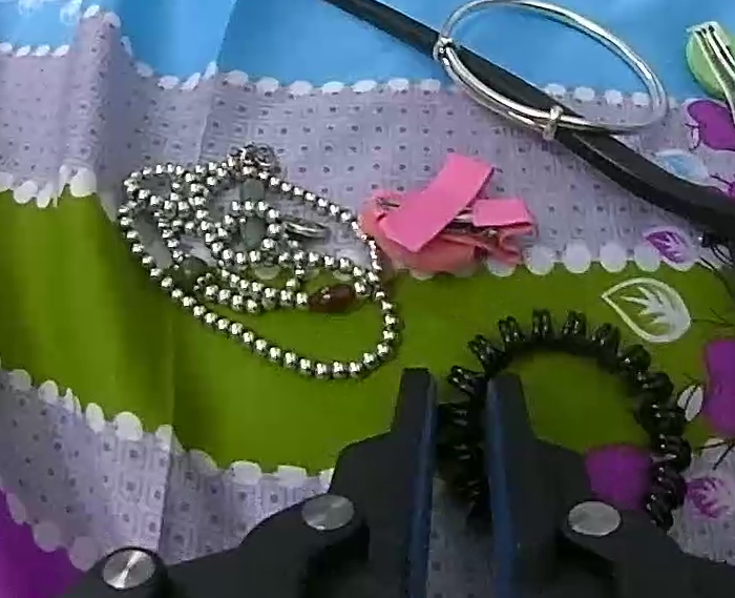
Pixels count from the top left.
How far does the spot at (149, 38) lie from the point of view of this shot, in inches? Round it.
approx. 7 in
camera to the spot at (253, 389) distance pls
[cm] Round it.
approx. 13 cm
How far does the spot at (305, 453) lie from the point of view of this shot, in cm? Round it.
approx. 13 cm
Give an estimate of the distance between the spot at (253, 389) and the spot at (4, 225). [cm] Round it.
approx. 8 cm
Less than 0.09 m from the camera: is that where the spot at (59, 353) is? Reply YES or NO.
NO
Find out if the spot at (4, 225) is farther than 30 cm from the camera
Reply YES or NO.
NO
